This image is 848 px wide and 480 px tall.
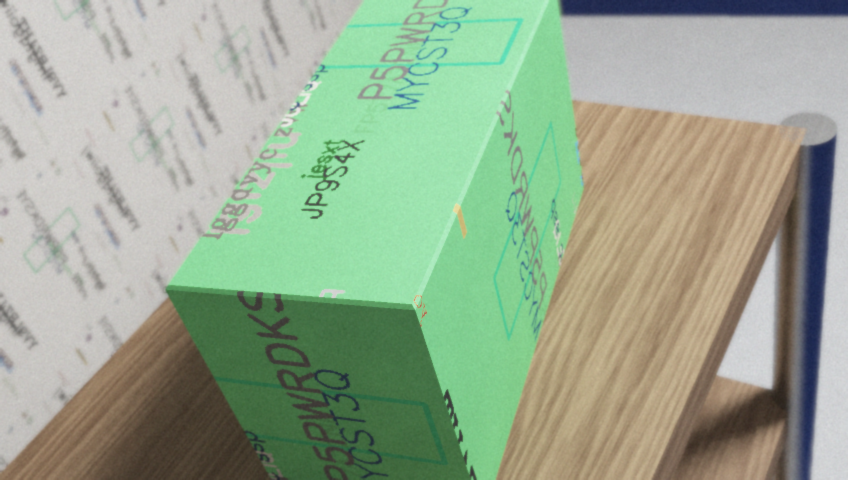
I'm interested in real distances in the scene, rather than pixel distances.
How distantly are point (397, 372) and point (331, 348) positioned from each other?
0.049 ft

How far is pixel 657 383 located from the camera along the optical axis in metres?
0.252

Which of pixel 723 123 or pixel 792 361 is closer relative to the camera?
pixel 723 123

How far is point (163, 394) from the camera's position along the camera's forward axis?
0.951 feet

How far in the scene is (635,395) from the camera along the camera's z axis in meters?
0.250

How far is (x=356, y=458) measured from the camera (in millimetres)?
231

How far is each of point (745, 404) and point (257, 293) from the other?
279 mm

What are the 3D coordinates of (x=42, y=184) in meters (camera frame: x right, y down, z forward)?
(-0.426, -0.062, 1.054)

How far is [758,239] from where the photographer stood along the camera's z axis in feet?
0.929

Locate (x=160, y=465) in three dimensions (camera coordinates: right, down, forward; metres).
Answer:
(-0.075, 0.064, 0.269)

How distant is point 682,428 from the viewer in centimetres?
24.8

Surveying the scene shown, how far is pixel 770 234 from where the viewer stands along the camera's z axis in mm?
297

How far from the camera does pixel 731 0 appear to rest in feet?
9.001

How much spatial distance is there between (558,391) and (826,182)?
0.437 feet

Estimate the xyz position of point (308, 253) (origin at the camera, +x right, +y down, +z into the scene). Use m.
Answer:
(-0.025, 0.003, 0.204)

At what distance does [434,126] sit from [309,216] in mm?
39

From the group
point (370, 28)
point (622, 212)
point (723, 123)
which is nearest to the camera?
point (370, 28)

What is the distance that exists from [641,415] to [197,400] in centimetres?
13.1

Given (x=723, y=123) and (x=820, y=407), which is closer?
(x=723, y=123)

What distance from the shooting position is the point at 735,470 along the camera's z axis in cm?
38.6

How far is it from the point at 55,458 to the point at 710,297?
19.7 cm

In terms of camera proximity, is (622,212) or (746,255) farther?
(622,212)

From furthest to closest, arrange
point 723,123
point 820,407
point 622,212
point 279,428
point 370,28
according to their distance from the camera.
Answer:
point 820,407 → point 723,123 → point 622,212 → point 370,28 → point 279,428
